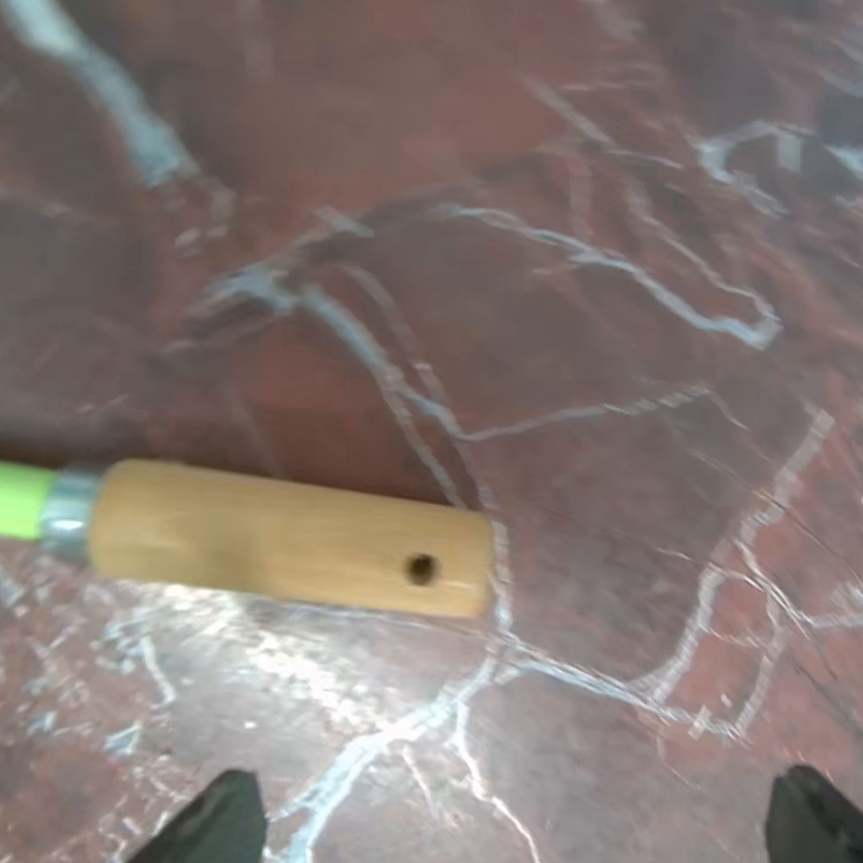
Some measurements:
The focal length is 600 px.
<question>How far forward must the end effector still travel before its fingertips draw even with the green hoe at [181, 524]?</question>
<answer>The gripper's remaining advance to be level with the green hoe at [181, 524] is 0.04 m.</answer>
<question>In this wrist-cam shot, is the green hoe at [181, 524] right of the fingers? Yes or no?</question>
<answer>no</answer>
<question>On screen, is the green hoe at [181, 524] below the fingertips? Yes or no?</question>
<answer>No.</answer>
